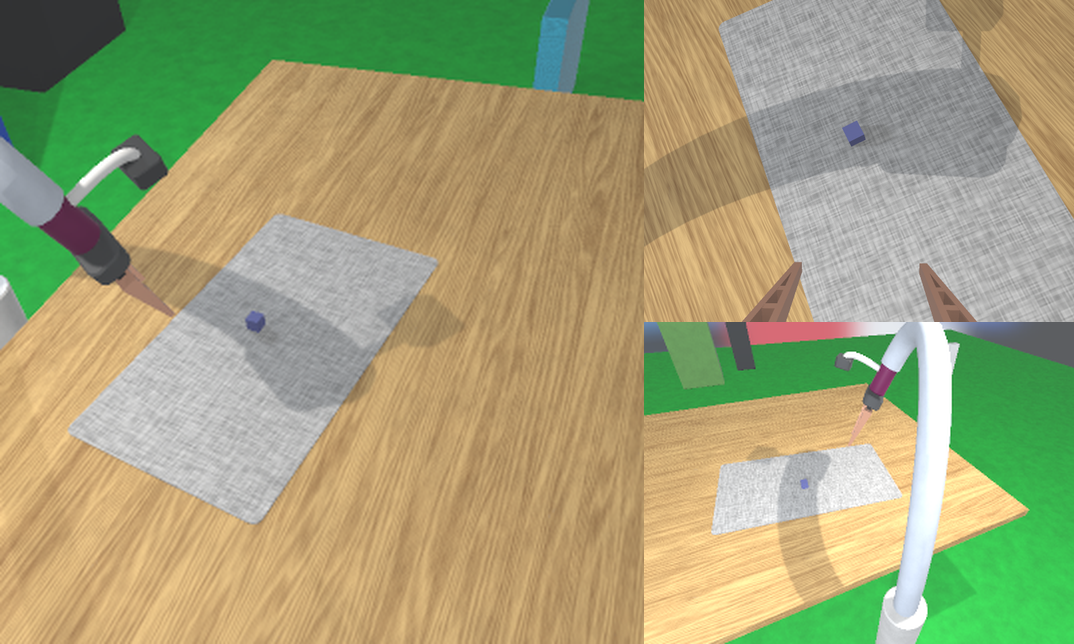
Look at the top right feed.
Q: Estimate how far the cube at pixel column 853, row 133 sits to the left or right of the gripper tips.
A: Left: 9 millimetres
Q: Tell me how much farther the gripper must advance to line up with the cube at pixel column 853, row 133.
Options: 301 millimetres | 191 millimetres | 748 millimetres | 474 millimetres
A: 191 millimetres
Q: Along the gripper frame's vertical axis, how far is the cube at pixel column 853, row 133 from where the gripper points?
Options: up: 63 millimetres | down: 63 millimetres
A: up: 63 millimetres
